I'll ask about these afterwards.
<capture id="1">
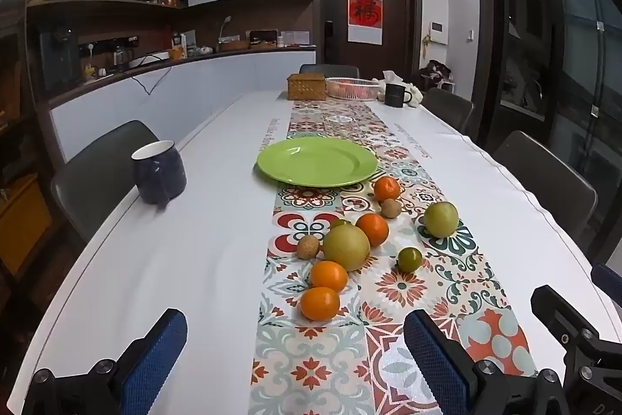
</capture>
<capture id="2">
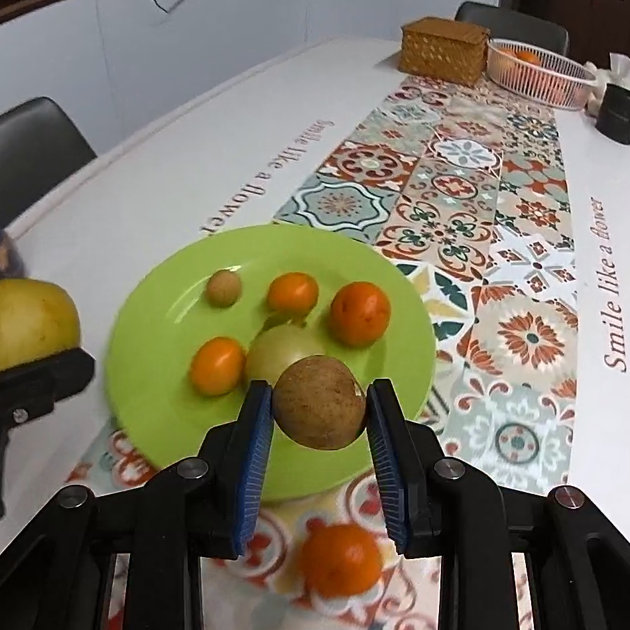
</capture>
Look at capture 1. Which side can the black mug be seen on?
Left.
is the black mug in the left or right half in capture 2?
Right.
